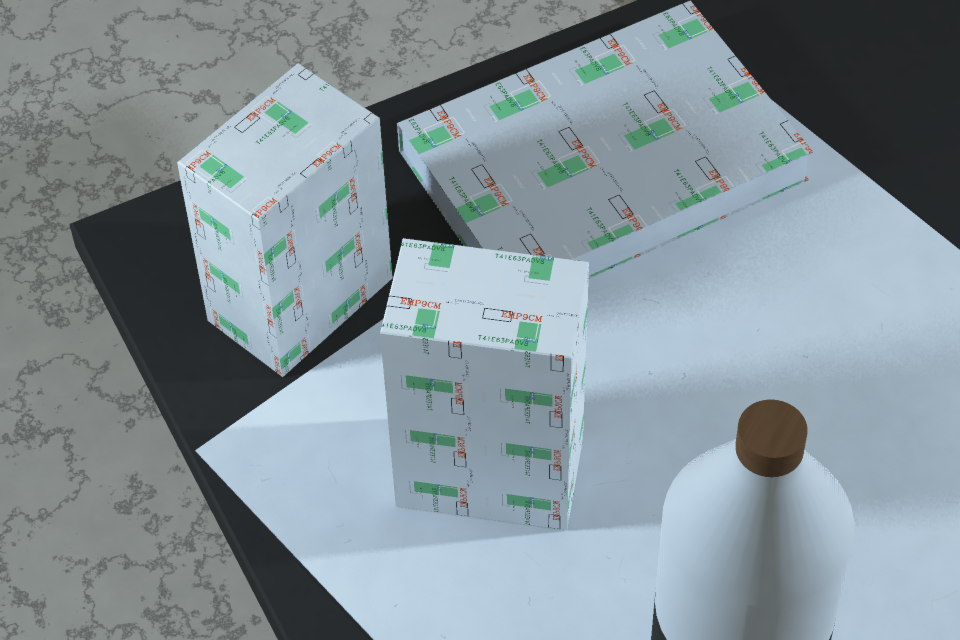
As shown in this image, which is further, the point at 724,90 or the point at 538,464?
the point at 724,90

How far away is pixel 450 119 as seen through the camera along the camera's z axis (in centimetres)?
148.0

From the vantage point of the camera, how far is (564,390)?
1.219 m

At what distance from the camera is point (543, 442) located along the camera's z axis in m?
1.264

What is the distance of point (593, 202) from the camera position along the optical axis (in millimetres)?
1439

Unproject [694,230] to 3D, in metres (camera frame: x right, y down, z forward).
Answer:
(0.135, -0.056, 1.460)

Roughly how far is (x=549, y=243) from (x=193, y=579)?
3.555 feet

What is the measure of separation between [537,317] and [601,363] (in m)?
0.201

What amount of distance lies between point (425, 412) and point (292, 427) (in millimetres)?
146

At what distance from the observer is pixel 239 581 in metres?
2.399

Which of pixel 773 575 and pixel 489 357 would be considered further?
pixel 489 357

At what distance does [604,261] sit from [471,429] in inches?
8.37

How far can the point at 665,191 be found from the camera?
56.81 inches

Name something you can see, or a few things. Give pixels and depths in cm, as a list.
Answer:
- bottle [753, 538]: 102.9 cm

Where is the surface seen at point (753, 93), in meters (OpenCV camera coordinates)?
(0.175, -0.145, 1.488)

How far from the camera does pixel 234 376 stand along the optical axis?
140.4cm

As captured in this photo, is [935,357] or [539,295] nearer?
[539,295]

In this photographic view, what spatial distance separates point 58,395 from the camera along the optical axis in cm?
253.7
